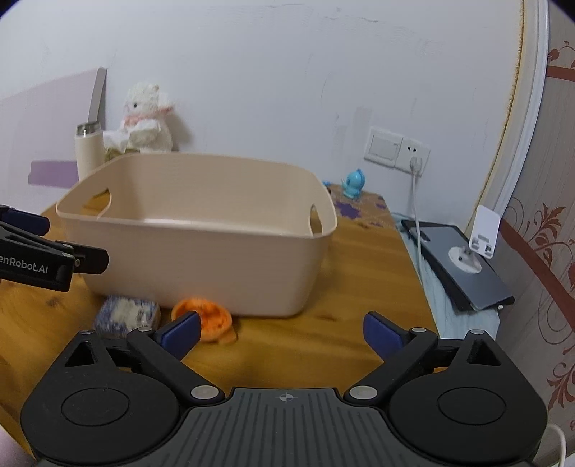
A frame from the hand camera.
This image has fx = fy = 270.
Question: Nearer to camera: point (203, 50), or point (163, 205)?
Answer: point (163, 205)

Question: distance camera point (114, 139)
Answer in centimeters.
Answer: 48.3

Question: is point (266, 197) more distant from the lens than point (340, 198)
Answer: no

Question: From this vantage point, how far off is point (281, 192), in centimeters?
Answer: 40.1

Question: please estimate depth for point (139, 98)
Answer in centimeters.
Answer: 50.9

